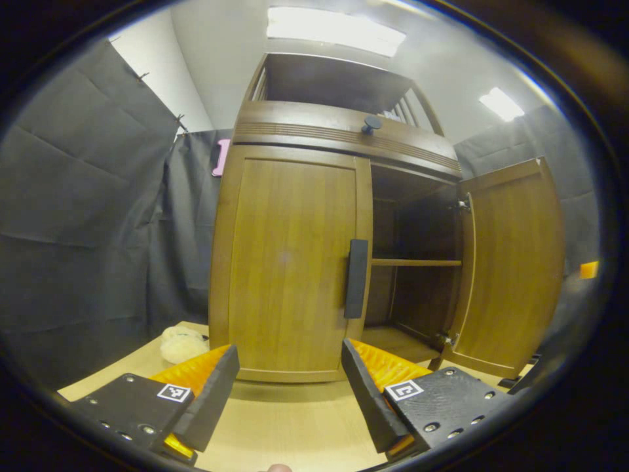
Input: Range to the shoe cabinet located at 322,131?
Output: Roughly 0.272 m.
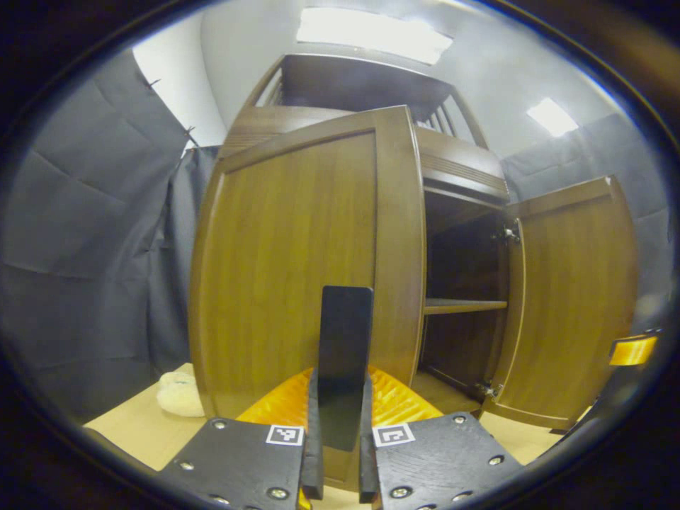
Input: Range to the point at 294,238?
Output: Roughly 0.145 m.
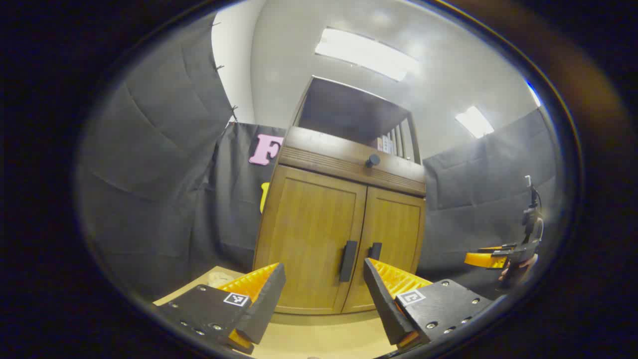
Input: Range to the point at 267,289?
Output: Roughly 0.075 m.
